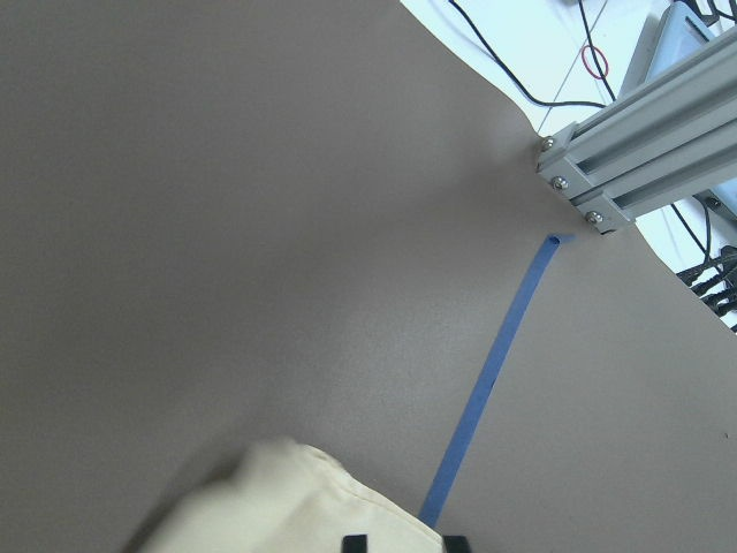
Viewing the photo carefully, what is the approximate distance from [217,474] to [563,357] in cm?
20.0

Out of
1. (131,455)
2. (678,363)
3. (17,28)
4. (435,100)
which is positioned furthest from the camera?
(678,363)

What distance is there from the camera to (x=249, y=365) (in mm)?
224

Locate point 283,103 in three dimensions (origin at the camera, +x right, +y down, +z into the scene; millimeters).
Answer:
(-42, -87, 265)

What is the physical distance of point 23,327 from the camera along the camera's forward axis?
0.624 ft

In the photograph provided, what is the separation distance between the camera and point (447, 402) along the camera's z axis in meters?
0.263

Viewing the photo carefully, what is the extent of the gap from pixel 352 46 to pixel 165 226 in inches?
5.87

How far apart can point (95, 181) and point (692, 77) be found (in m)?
0.268

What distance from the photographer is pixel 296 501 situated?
21.6 cm

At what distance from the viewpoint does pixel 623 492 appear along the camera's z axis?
0.988ft

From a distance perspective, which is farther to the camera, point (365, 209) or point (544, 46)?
point (544, 46)

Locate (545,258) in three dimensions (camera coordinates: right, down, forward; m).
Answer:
(0.105, -0.013, 0.320)

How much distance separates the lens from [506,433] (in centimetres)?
27.5

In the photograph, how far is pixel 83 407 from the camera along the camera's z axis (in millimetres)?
192

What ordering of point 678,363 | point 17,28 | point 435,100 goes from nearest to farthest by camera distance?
1. point 17,28
2. point 435,100
3. point 678,363

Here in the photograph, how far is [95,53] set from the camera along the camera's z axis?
0.228 m

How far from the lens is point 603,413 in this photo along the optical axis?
1.016 ft

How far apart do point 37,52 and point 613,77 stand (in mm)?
582

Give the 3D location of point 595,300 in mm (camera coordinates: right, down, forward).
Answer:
(140, 13, 331)

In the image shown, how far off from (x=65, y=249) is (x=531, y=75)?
1.558 ft

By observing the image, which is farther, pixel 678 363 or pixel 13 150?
pixel 678 363

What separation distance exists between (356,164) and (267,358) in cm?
11.1

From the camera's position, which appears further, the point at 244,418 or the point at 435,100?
the point at 435,100
